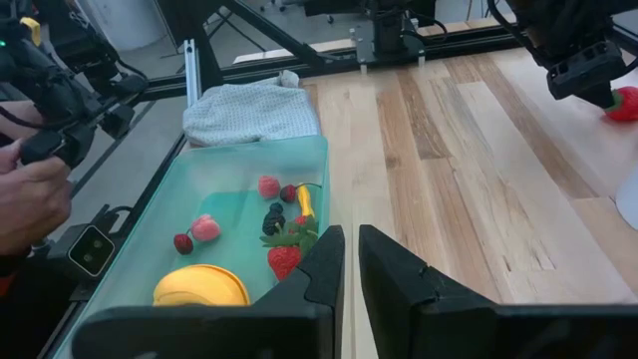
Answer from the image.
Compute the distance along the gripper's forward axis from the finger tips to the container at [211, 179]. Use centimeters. 29.8 centimeters.
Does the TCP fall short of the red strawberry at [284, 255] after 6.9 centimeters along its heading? Yes.
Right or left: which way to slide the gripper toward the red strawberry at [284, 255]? Left.
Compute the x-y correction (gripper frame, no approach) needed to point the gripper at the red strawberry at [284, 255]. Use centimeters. 3.9 centimeters to the left, 9.0 centimeters down.
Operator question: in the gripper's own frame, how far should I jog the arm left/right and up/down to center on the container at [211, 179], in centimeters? 15.2 centimeters to the left, 9.0 centimeters down.
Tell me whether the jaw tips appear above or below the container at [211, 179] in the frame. Below.
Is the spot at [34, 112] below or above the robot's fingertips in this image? Above.
